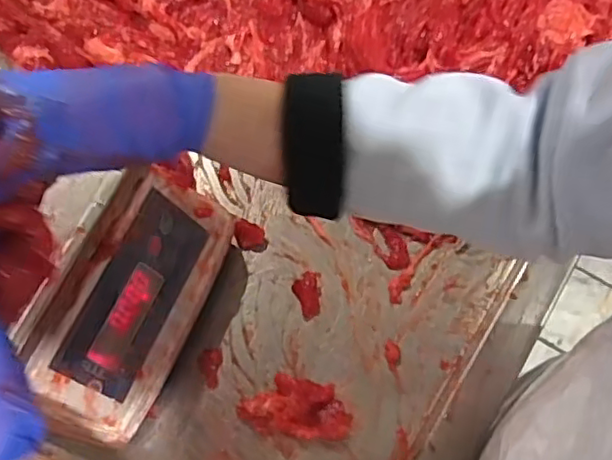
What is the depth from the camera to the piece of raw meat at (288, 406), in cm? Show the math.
Edge pixels: (237, 405), (352, 422)
True size across the view ≈ 10.1 cm
Size in the image = √((352 - 237)² + (422 - 405)²) = 116 px
Focal length ≈ 630 px
Depth = focal length · true size / size in the image = 630 · 10.1 / 116 = 54.9 cm
